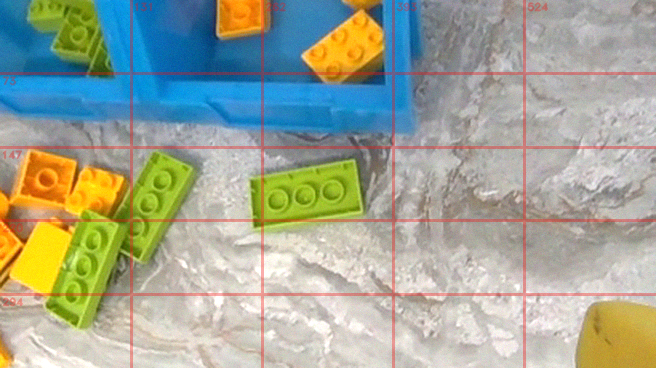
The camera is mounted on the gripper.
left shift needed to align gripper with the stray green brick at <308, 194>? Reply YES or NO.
NO
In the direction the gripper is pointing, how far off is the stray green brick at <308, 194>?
0.232 meters
